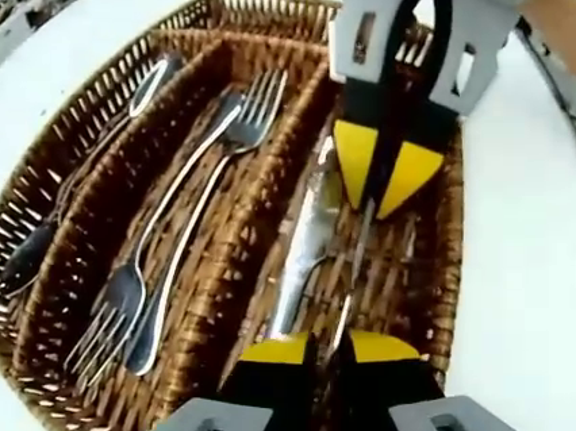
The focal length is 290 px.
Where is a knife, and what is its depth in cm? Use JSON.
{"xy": [323, 195], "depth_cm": 16.2}
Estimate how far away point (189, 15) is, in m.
0.21
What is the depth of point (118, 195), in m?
0.13
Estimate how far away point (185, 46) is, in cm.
18.3
